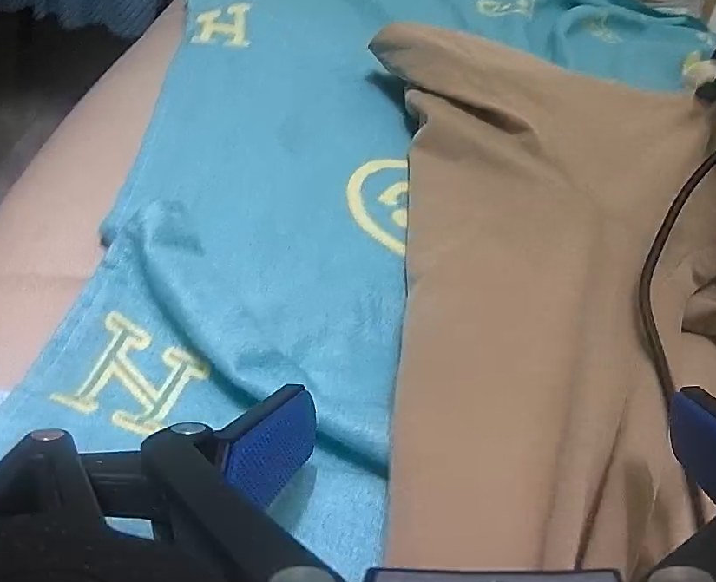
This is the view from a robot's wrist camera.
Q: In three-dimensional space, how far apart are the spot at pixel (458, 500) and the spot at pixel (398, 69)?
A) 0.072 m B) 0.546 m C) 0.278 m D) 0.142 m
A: C
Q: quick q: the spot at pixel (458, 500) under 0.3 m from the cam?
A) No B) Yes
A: B
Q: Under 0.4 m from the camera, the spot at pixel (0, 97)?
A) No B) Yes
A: A
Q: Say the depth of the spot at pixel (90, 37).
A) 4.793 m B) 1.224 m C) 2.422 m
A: B
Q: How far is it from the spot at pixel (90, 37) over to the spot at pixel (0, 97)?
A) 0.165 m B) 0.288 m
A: B
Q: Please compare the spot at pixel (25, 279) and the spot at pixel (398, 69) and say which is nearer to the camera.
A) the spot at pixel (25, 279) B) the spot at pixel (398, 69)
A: A
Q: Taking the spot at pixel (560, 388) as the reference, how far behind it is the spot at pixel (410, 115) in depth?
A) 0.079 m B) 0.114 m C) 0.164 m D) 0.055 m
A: C
